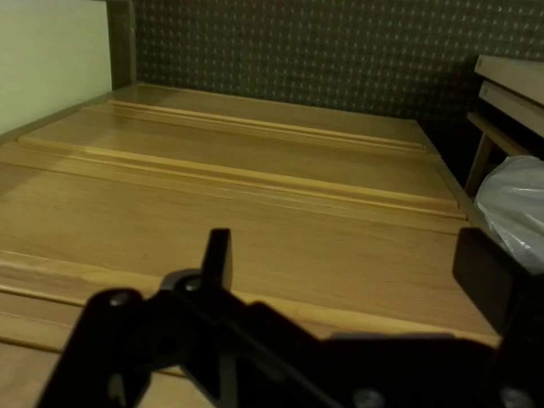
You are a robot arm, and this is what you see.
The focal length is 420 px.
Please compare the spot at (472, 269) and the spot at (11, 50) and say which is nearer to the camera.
The spot at (472, 269)
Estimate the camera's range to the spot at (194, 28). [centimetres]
Around 92.9 cm
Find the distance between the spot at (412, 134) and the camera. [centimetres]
Around 83.9 cm
